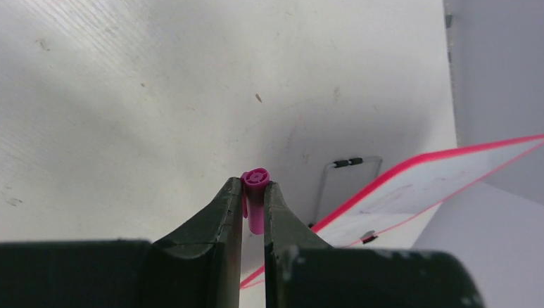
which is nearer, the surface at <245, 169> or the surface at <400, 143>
The surface at <245, 169>, by the look of it.
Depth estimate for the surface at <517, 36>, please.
It's 505 mm away.
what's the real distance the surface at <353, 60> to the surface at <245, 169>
About 207 mm.
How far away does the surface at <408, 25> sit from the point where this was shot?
Estimated at 461 mm.
